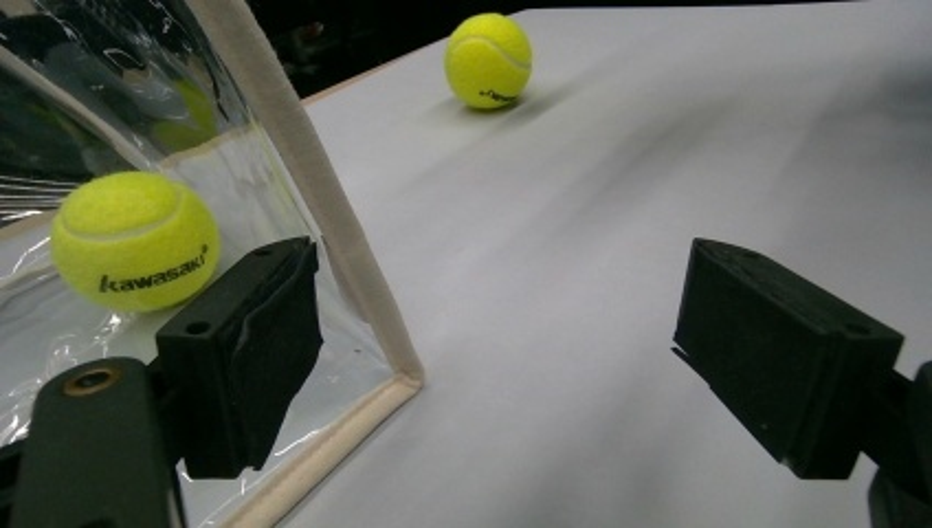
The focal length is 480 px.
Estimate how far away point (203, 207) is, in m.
0.23
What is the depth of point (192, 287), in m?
0.23
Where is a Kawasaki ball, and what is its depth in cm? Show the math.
Pixel: (135, 240)
Opposite edges: (135, 172), (135, 311)
Apparent span = 311 - 172 = 139 px
True span ≈ 6.3 cm
Depth = focal length * true span / apparent span = 480 * 6.3 / 139 = 21.8 cm
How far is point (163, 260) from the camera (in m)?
0.21
